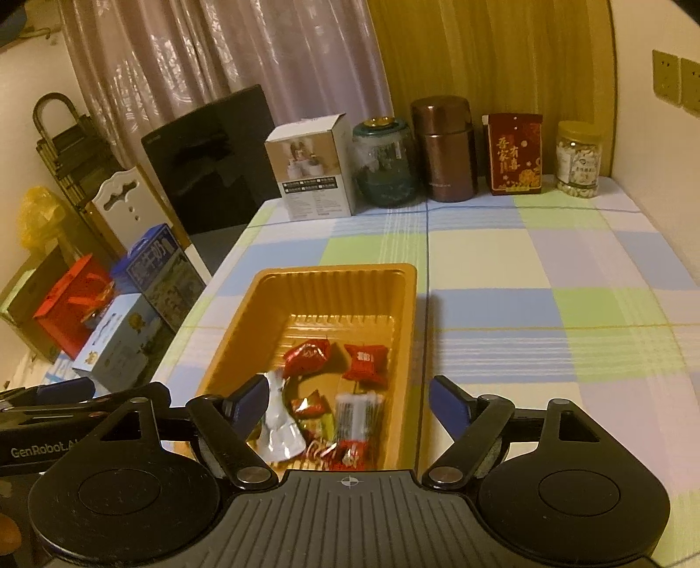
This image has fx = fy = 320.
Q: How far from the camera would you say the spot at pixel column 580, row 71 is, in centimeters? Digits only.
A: 41.1
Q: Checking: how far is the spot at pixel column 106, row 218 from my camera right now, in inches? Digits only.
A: 41.5
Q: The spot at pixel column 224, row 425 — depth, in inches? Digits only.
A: 3.0
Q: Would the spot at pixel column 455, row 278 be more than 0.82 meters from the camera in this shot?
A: no
